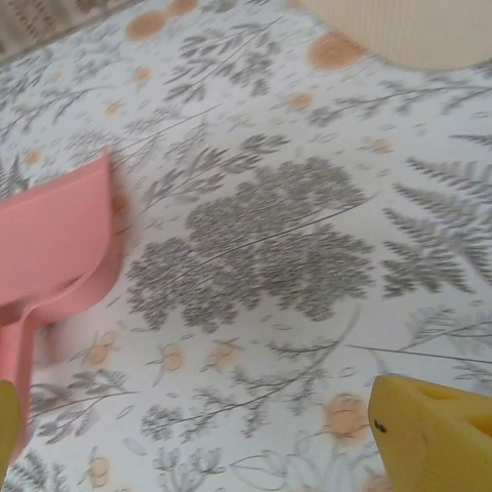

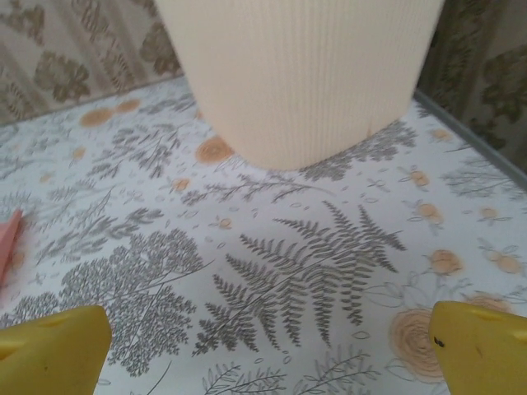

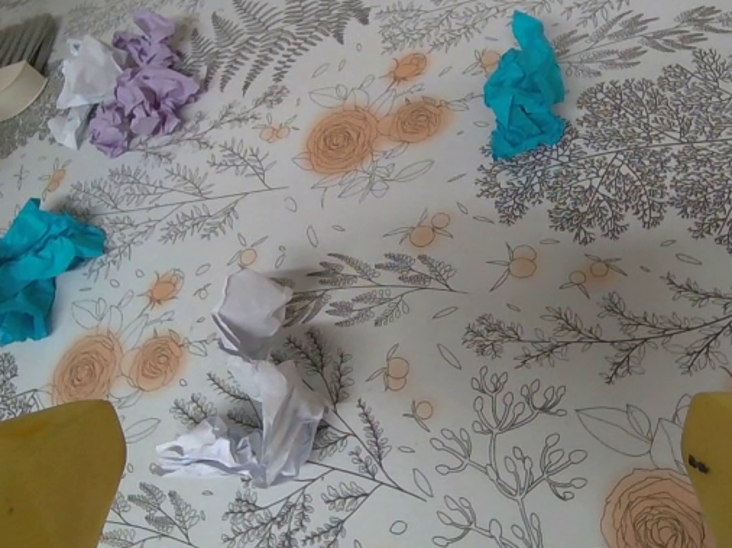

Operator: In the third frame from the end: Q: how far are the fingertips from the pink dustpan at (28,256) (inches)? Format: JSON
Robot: {"estimate_in": 9.0}
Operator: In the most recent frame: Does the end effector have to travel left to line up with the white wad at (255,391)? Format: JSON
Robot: {"estimate": true}
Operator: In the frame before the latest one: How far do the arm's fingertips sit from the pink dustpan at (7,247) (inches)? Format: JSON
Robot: {"estimate_in": 10.7}
